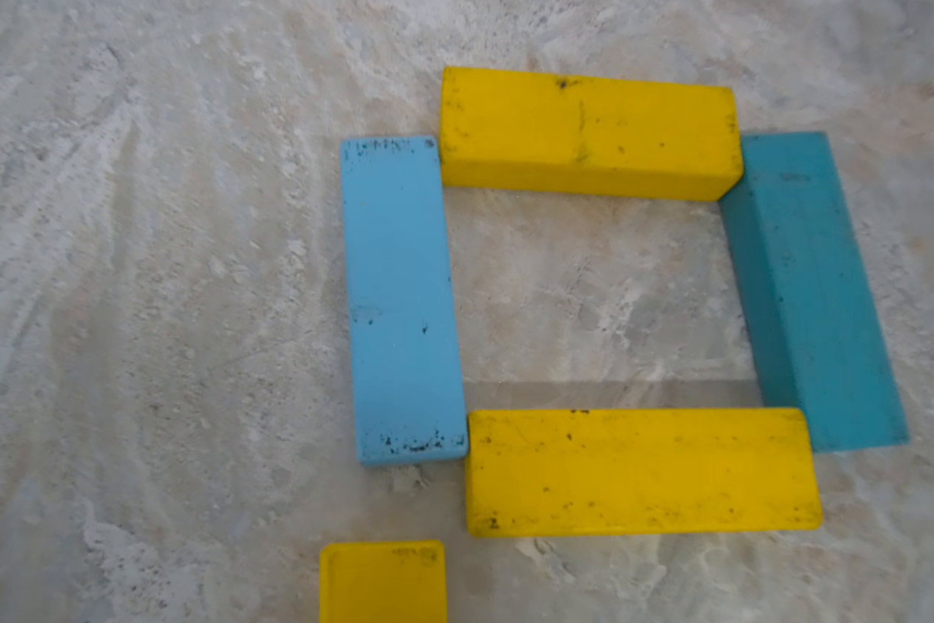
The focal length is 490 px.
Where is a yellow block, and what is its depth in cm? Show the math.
Location: (540, 132)
Opposite edges: (441, 125), (740, 145)
Size in the image = √((740 - 441)² + (145 - 125)²) = 300 px
Actual size ≈ 9.0 cm
Depth = focal length × actual size / size in the image = 490 × 9.0 / 300 = 14.7 cm
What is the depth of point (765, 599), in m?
0.136
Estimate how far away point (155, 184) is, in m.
0.150
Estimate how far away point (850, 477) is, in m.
0.144
